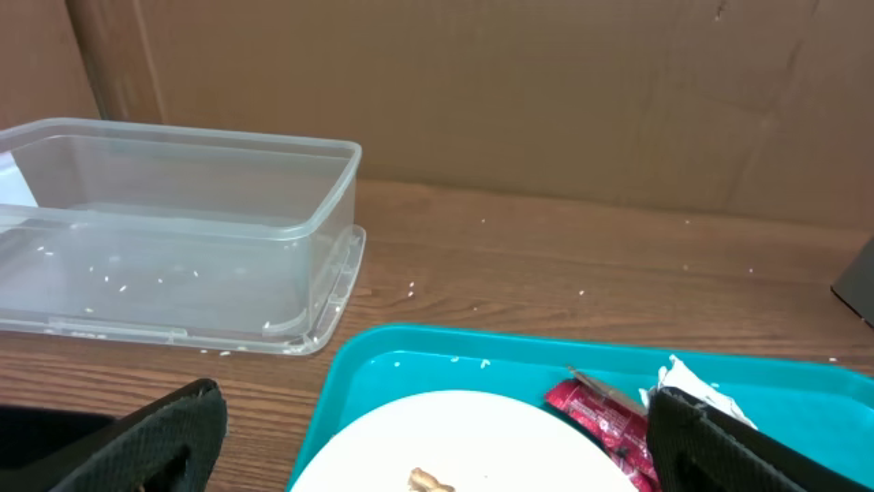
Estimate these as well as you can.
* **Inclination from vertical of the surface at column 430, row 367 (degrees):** 89
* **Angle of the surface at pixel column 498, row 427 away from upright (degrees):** 62
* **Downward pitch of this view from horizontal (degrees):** 31
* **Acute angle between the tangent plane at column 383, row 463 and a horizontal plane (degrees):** 23
